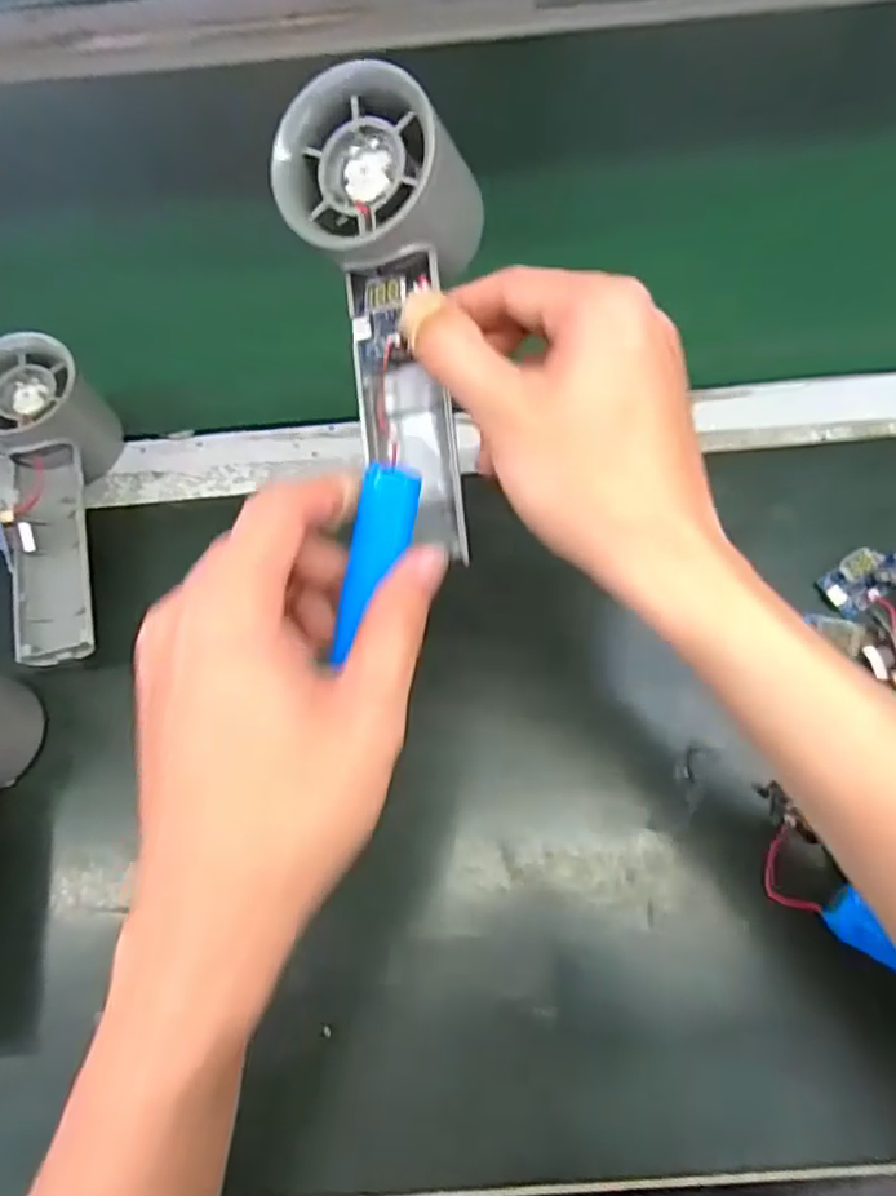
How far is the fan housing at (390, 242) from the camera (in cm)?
26.1
